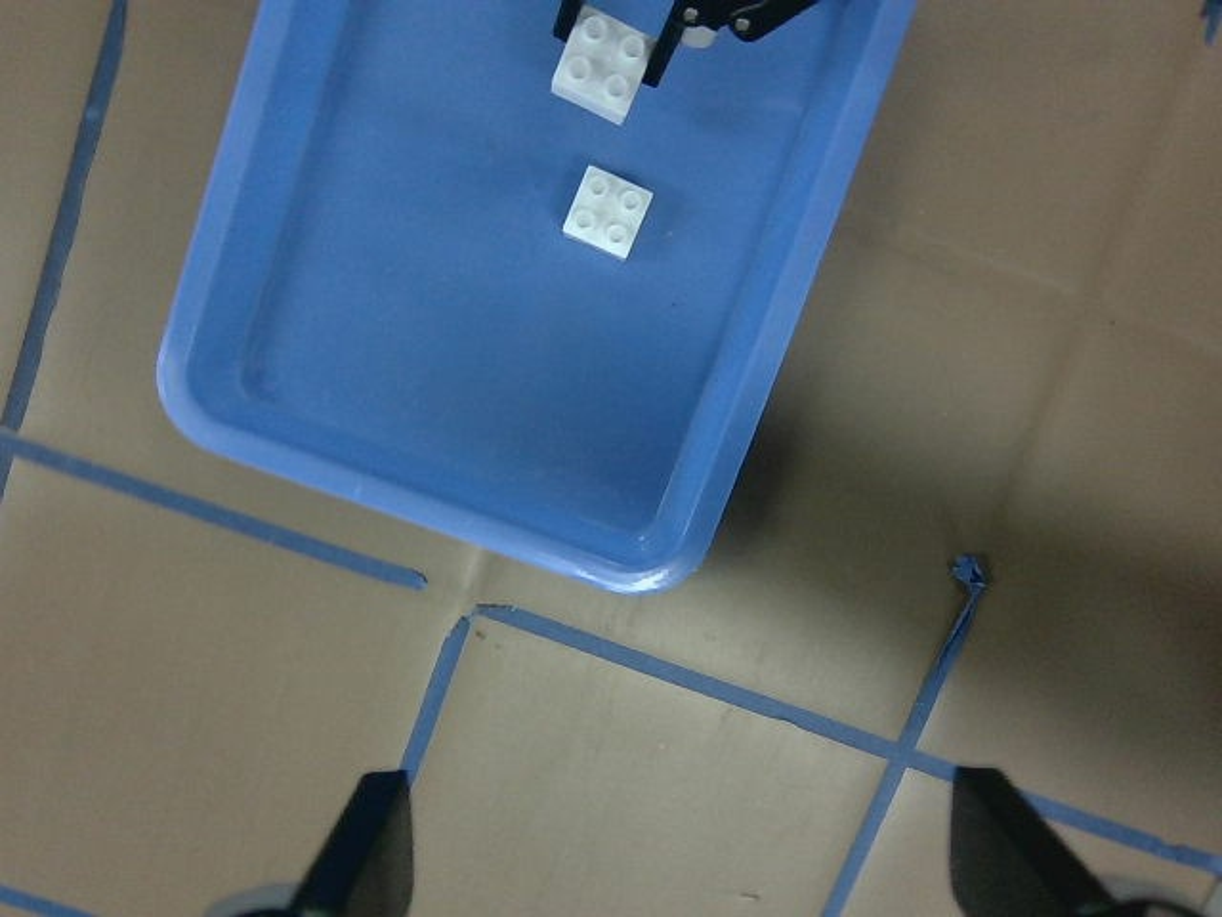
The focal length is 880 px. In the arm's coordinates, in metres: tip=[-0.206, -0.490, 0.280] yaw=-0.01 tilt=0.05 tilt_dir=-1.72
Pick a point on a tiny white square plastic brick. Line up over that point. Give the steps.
Tiny white square plastic brick: pixel (604, 58)
Where the gripper would land: (644, 489)
Gap right in the image ≈ -0.018 m
Gap up in the image ≈ 0.195 m
Image right, in the arm's axes = (cos(yaw), sin(yaw)) = (cos(-0.01), sin(-0.01)) = (1.000, -0.010)
Image up, in the arm's axes = (-sin(yaw), cos(yaw)) = (0.010, 1.000)
Move = gap right · image right + gap up · image up = -0.018 · (1.000, -0.010) + 0.195 · (0.010, 1.000) = (-0.016, 0.195) m
New position = tip + move = (-0.206, -0.490) + (-0.016, 0.195) = (-0.222, -0.295) m
Length of the move = √((-0.016)² + 0.195²) = 0.196 m
Lined up to begin with (within 0.02 m)? 0.196 ≥ 0.02, so no
